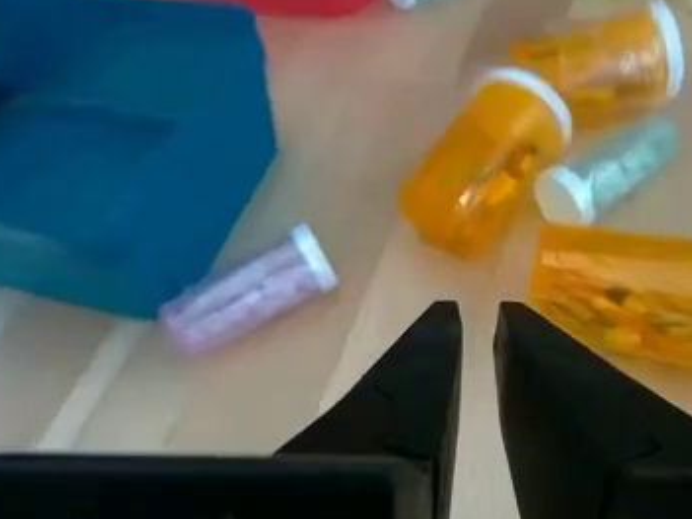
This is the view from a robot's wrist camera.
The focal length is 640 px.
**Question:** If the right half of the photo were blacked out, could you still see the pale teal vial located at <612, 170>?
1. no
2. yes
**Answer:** 1

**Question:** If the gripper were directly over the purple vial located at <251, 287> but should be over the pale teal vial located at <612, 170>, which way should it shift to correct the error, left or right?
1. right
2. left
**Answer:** 1

